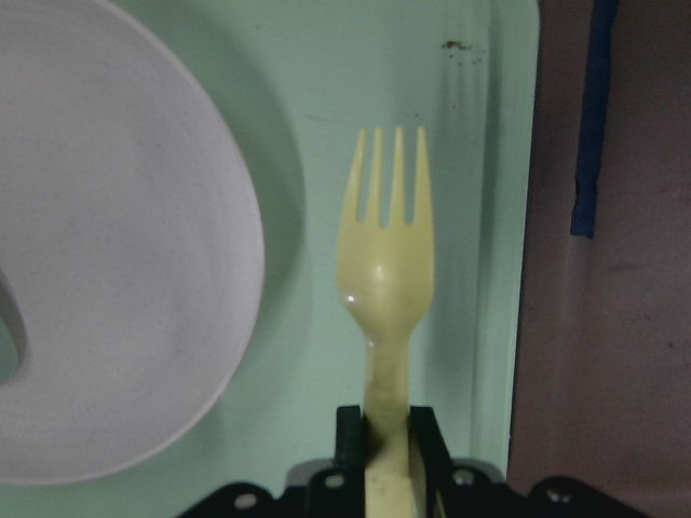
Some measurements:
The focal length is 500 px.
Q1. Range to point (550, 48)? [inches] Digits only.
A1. 7.7

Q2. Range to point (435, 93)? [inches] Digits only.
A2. 7.8

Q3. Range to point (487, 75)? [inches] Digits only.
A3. 7.8

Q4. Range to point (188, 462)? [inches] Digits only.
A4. 9.3

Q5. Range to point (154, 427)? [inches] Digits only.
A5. 9.0

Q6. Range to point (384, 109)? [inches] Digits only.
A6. 7.8

